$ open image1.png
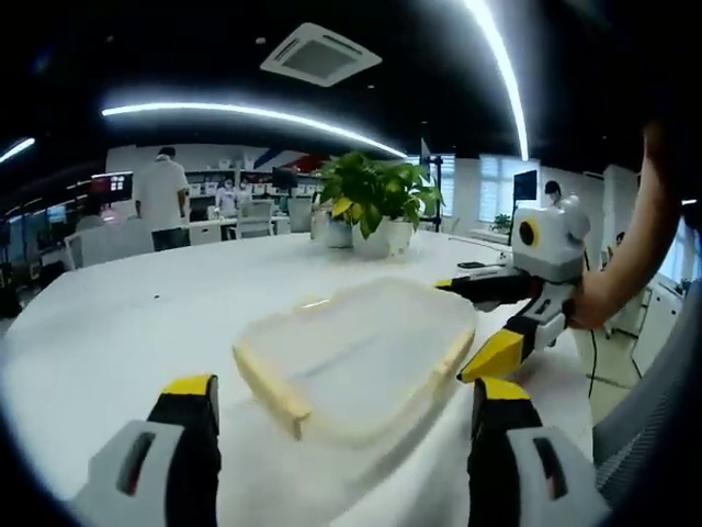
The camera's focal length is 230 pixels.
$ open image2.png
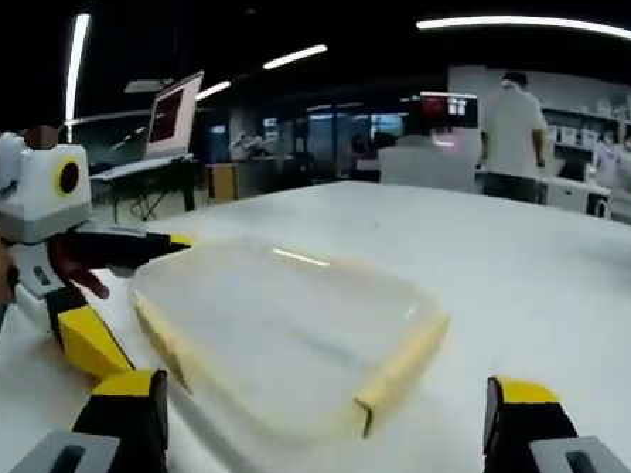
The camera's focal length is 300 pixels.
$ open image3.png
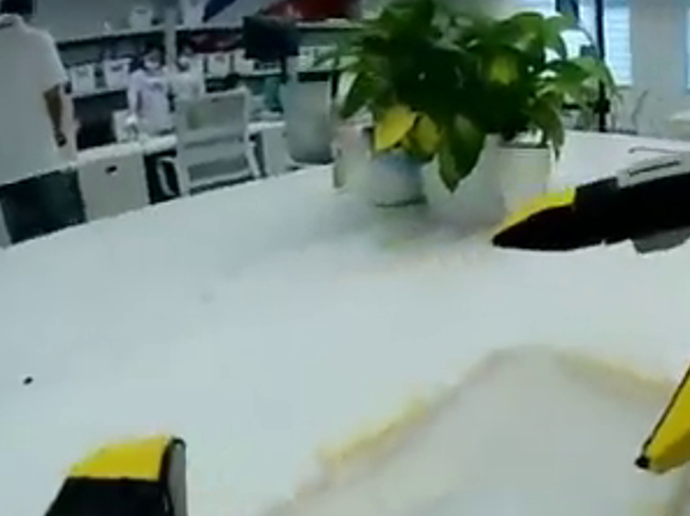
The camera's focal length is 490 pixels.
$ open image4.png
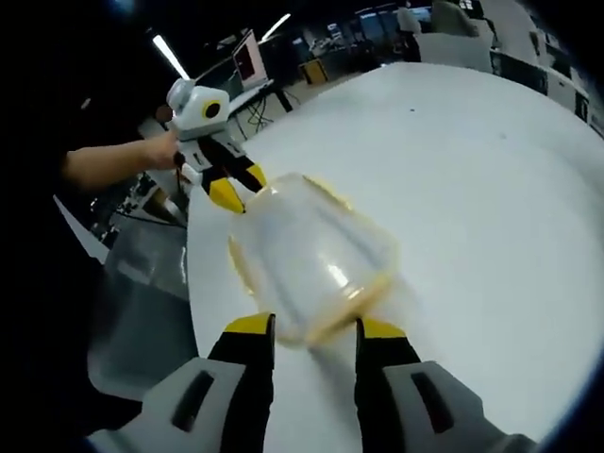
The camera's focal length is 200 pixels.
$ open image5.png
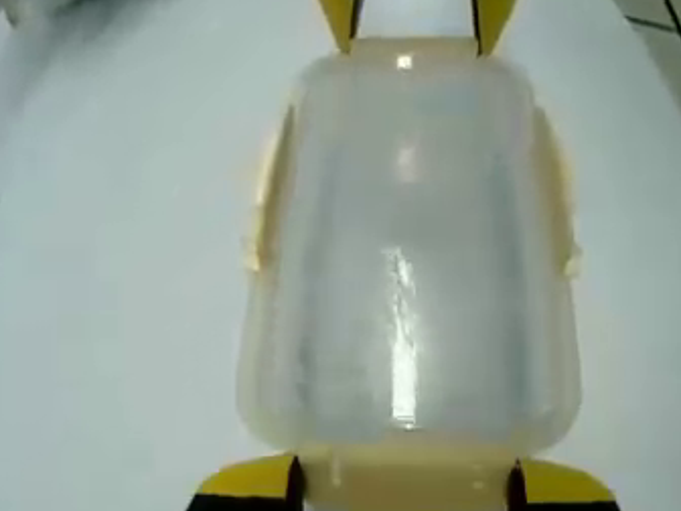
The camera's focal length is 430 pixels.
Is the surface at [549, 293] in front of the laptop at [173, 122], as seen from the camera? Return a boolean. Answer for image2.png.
True

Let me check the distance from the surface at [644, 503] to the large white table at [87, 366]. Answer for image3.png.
Approximately 42.6 cm

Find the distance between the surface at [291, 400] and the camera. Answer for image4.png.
Approximately 14.4 cm

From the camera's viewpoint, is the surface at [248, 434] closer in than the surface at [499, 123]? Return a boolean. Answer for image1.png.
True

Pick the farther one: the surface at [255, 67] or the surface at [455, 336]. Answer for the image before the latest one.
The surface at [255, 67]

